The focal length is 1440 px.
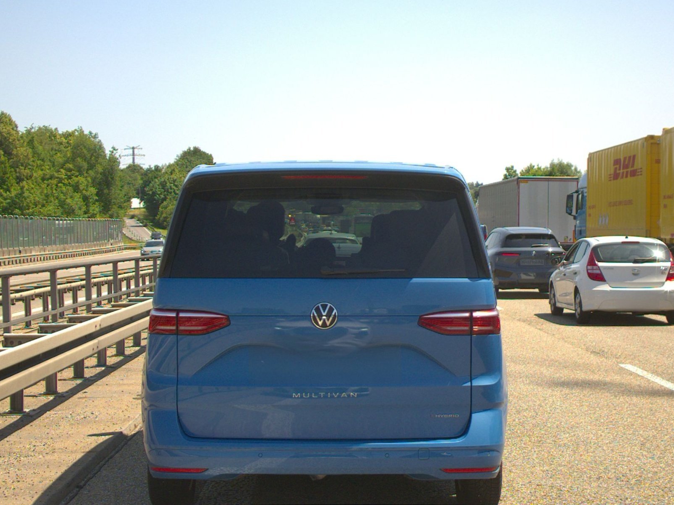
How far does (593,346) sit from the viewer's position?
19.5 metres

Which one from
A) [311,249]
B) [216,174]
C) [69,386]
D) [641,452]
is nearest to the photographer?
[311,249]

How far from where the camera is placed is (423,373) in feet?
23.3

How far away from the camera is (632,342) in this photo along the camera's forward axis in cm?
2028

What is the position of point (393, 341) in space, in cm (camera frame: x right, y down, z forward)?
(28, 43, 703)

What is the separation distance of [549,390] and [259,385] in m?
7.36

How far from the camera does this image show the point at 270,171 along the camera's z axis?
768 centimetres

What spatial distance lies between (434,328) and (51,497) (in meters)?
2.46

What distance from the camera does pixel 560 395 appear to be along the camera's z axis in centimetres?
1358

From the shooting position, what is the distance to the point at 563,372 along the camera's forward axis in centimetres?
1577

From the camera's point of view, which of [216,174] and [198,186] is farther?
[216,174]

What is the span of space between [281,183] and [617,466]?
357 cm

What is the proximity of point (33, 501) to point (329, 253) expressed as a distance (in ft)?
6.81

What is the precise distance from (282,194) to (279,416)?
1082 mm

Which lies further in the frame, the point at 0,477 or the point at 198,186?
the point at 0,477

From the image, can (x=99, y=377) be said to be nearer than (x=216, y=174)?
No

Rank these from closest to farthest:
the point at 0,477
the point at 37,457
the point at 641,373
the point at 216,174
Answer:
1. the point at 216,174
2. the point at 0,477
3. the point at 37,457
4. the point at 641,373

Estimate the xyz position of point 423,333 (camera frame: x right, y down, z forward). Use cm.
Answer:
(42, 39, 705)

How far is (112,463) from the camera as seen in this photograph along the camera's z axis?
926 cm

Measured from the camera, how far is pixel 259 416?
7021 mm

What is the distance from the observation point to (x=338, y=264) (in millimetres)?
7539

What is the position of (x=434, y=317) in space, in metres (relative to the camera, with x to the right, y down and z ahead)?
(0.47, 0.31, 7.01)

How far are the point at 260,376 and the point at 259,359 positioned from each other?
90 millimetres
